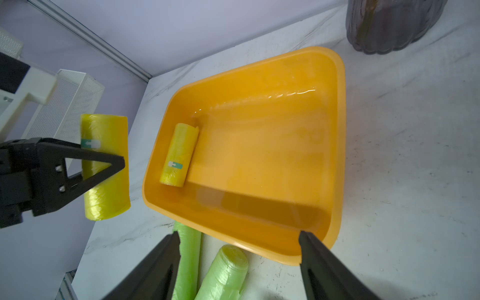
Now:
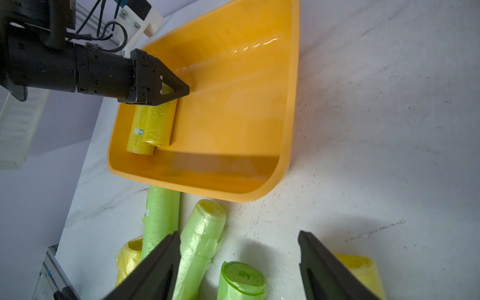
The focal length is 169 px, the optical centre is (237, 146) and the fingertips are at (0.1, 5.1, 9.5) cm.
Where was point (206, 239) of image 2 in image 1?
[229, 290]
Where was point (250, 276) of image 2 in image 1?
out of view
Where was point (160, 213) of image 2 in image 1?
[182, 255]
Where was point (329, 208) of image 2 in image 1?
[355, 269]
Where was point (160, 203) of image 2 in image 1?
[183, 244]
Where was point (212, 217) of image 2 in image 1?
[235, 267]
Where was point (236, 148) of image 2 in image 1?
[272, 193]
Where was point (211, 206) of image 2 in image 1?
[234, 253]
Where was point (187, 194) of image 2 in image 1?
[210, 236]
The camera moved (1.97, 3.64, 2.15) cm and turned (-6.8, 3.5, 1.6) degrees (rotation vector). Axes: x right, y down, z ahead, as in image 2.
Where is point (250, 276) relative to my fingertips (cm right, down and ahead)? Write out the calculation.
In image 1: out of view, so can't triangulate
Estimated depth ≈ 19.6 cm
Right of the camera ≈ 1.6 cm
Down from the camera ≈ 14.2 cm
Offset = (right, down, depth) − fingertips = (1.6, 14.2, 19.6) − (0.1, 5.1, 9.5) = (1.5, 9.1, 10.1) cm
If I closed now, would that point be between the fingertips? no
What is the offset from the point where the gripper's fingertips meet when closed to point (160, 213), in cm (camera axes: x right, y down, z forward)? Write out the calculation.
In image 1: (182, 255)
Lens distortion: small, but non-square pixels can throw off triangulation
Estimated depth ≈ 26.4 cm
Right of the camera ≈ -12.1 cm
Down from the camera ≈ 9.8 cm
Offset = (right, down, depth) − fingertips = (-12.1, 9.8, 26.4) − (0.1, 5.1, 9.5) = (-12.2, 4.7, 16.9) cm
If I closed now, would that point be between the fingertips? no
